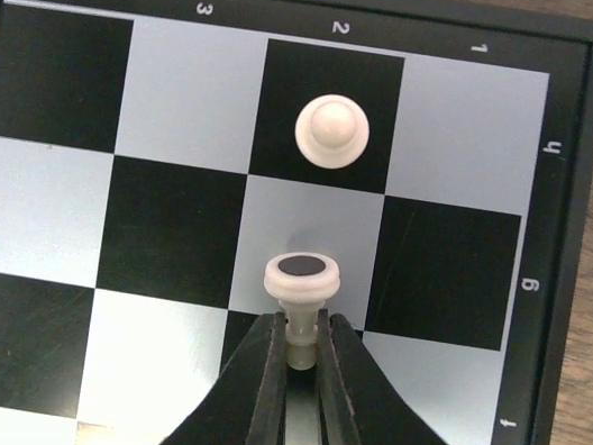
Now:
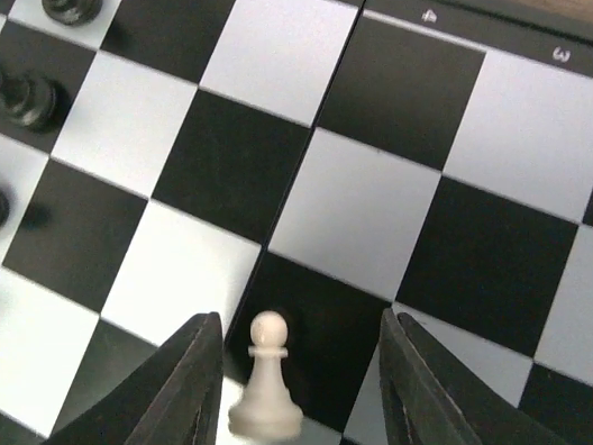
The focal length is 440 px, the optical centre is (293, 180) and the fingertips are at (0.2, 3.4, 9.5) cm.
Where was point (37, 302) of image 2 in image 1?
out of view
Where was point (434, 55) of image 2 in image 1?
[83, 33]
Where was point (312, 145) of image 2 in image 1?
out of view
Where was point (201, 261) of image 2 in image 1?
out of view
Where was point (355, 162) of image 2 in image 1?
[29, 162]
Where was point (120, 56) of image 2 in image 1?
out of view
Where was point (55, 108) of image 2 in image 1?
out of view
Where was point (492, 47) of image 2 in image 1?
[138, 14]
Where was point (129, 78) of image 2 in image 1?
out of view
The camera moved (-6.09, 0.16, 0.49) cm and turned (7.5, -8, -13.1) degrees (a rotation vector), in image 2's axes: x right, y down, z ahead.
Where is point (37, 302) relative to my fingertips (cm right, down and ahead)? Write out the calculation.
Match in image 1: out of view, so can't triangulate
Estimated depth ~ 11.2 cm
Right of the camera = (x - centre x) * depth / focal length = (37 - 293) * 11.2 / 440 = -6.5 cm
Down from the camera = (y - centre y) * depth / focal length = (302 - 180) * 11.2 / 440 = 3.1 cm
From the fingertips = (right, down, depth) - fingertips = (-6.5, 3.1, 11.2) - (0.2, 3.4, 9.5) = (-6.7, -0.3, 1.7) cm
Between the fingers? no
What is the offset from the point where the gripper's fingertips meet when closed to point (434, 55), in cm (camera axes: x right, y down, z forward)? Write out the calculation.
Match in image 1: (83, 33)
Lens distortion: small
Without the rotation = (83, 33) rotated by (-7.5, 8, 13.1) degrees = (189, 67)
Parallax in x = 189 - 434 = -245 px
Pixels from centre = 189 - 293 = -104 px
Depth = (focal length * move right - pixels from centre * move ahead) / parallax = (440 * (-6.09) - (-104) * 0.49) / (-245) = (-2679.6 - (-50.96)) / (-245) = -2628.64 / (-245) = 10.7 cm
Right of the camera = (x - centre x) * depth / focal length = (434 - 293) * 10.7 / 440 = 3.4 cm
Down from the camera = (y - centre y) * depth / focal length = (55 - 180) * 10.7 / 440 = -3.0 cm
From the fingertips = (right, down, depth) - fingertips = (3.4, -3.0, 10.7) - (0.2, 3.4, 9.5) = (3.2, -6.4, 1.2) cm
Between the fingers? no
